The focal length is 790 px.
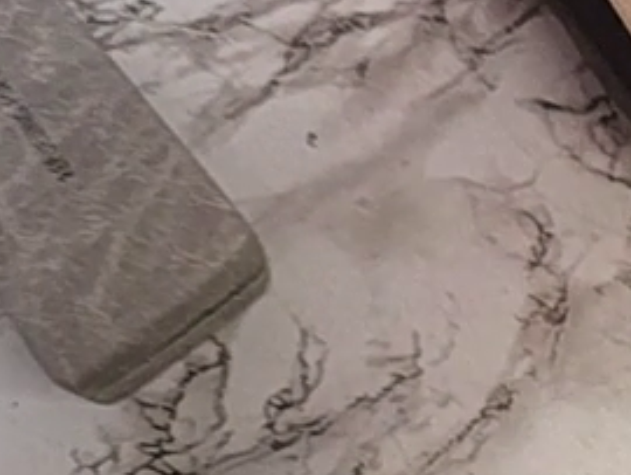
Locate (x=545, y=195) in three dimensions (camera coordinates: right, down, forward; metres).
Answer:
(0.072, -0.012, 0.240)

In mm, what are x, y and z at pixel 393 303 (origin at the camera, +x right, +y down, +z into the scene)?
(23, 19, 229)

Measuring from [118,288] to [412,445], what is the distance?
90 millimetres

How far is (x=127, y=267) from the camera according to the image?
196mm

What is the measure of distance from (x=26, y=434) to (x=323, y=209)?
113 mm

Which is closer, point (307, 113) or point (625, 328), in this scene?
point (625, 328)

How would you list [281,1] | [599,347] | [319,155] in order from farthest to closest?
[281,1]
[319,155]
[599,347]

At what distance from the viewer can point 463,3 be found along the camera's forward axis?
27.1 cm

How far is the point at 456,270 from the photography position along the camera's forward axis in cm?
23.2

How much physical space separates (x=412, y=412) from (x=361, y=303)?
36 millimetres

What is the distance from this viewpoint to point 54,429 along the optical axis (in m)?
0.219

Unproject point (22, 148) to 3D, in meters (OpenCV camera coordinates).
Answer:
(-0.084, -0.025, 0.214)

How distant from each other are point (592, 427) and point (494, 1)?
0.496 feet

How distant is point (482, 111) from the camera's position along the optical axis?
253 millimetres

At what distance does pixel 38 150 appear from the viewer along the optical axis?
0.213 meters

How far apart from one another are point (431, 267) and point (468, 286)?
0.49 inches

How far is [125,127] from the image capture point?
0.696 ft

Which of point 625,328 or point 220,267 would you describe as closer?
point 220,267

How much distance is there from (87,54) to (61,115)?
0.070 feet

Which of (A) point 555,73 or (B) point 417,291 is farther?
(A) point 555,73

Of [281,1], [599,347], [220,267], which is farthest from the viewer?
[281,1]

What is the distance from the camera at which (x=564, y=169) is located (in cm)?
24.3

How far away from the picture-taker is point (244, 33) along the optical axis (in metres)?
0.271
